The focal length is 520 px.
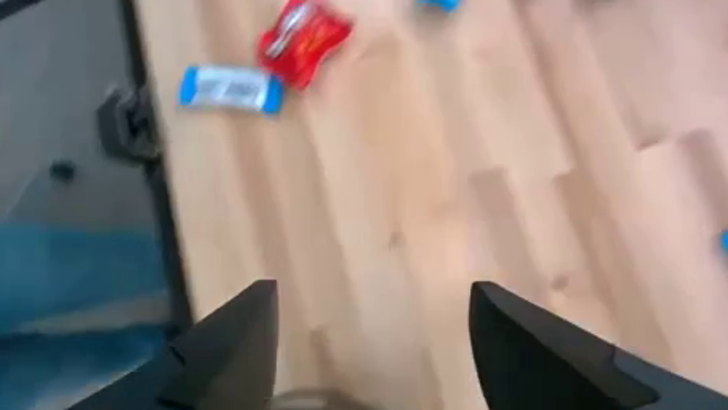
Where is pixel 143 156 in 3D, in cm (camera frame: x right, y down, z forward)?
(-18.9, -4.2, 43.4)

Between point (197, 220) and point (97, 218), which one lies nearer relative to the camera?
point (197, 220)

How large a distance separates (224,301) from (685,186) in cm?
35.0

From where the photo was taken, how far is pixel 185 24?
48.0 centimetres

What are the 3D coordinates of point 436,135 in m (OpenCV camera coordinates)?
(0.054, -0.053, 0.400)

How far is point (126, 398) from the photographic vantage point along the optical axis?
0.058 meters

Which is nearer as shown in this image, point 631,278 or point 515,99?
point 631,278

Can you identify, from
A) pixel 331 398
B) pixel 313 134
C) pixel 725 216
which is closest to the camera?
pixel 725 216

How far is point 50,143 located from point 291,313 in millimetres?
1554

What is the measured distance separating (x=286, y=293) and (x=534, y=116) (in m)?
0.231

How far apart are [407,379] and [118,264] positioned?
2.450ft

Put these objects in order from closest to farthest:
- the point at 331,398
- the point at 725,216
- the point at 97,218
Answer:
the point at 725,216
the point at 331,398
the point at 97,218

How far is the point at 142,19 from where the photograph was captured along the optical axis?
49.4 centimetres

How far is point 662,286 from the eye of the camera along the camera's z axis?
1.129 ft

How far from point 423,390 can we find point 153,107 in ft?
1.125

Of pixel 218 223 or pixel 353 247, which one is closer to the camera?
pixel 353 247

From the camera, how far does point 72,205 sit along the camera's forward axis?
1.497m

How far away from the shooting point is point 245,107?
1.439ft

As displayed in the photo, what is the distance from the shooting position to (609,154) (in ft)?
1.200

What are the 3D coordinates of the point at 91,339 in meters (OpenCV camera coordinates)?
(-0.533, 0.262, 0.968)

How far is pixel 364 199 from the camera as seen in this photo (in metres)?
0.407

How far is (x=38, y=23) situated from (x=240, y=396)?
2067mm

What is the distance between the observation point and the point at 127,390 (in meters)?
0.060
